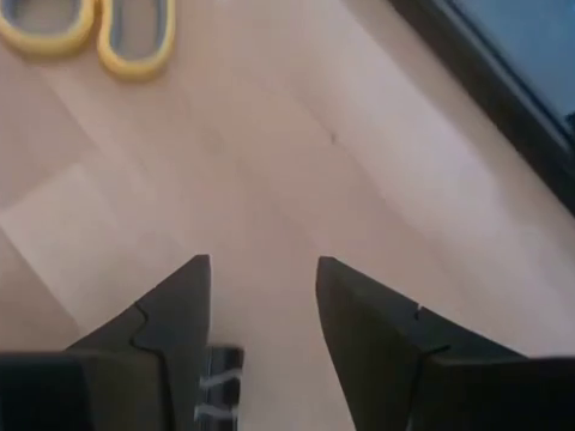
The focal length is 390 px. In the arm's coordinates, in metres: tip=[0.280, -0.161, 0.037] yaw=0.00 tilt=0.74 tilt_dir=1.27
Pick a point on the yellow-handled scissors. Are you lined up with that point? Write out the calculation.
Yellow-handled scissors: at (38, 43)
Going straight down, the gripper lands at: (226, 302)
Offset right in the image: about -0.081 m
Offset up in the image: about 0.096 m
Image right, in the arm's axes = (cos(yaw), sin(yaw)) = (cos(0.00), sin(0.00)) = (1.000, 0.000)
Image up, in the arm's axes = (-sin(yaw), cos(yaw)) = (0.000, 1.000)
Move = offset right * image right + offset up * image up = -0.081 * (1.000, 0.000) + 0.096 * (0.000, 1.000) = (-0.081, 0.096) m
Target = tip + move = (0.280, -0.161) + (-0.081, 0.096) = (0.199, -0.065) m
Length of the move = sqrt((-0.081)^2 + 0.096^2) = 0.126 m
Lined up (within 0.02 m)? 0.126 >= 0.02, so no
